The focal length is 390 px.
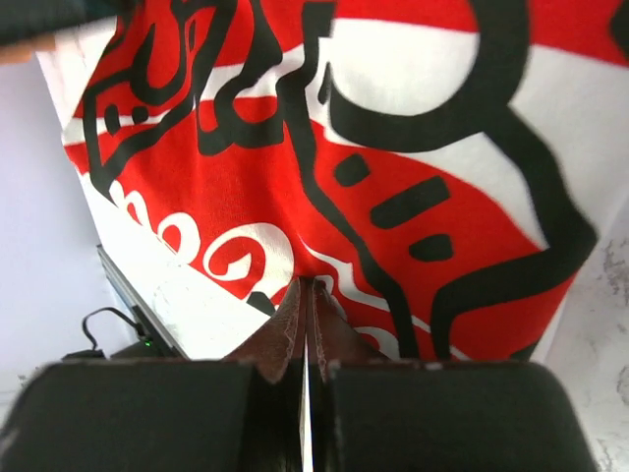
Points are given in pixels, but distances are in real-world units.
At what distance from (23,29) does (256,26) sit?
0.077 metres

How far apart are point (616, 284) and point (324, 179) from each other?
0.078 meters

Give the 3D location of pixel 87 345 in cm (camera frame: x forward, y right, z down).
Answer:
(83.6, -49.3, 23.9)

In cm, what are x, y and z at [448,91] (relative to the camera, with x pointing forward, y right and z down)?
(9.0, 3.2, -3.4)

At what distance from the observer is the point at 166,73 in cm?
14.2

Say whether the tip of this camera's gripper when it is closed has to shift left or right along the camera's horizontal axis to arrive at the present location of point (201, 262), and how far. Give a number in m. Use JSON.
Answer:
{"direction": "left", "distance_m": 0.042}

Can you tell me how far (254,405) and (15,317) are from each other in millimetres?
888

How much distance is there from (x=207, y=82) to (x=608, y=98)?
0.108m

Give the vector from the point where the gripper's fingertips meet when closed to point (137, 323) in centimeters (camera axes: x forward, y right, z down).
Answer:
(48.1, -28.7, 12.1)

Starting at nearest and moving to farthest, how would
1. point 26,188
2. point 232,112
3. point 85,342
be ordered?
point 232,112 → point 26,188 → point 85,342

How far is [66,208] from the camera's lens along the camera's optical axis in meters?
0.706

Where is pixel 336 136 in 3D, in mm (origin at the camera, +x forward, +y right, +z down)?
(109, 7, -28)

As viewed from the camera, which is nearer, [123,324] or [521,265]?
[521,265]

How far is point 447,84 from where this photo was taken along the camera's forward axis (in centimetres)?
8.9

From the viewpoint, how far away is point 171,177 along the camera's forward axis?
0.144 metres

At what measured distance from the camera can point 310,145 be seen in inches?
4.53

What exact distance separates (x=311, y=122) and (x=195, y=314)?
0.311m

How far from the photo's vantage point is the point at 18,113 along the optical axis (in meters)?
0.604

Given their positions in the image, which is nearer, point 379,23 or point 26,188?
point 379,23

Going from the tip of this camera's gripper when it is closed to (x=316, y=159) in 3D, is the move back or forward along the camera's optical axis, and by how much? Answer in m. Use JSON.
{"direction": "back", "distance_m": 0.034}

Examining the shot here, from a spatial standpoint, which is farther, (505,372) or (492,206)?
(492,206)

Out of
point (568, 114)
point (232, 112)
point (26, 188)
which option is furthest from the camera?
point (26, 188)

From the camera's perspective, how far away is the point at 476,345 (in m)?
0.110

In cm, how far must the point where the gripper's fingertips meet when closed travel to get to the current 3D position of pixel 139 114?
9.5

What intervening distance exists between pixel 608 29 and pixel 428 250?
6.0 cm

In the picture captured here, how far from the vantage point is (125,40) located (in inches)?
5.90

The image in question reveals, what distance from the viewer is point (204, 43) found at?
122mm
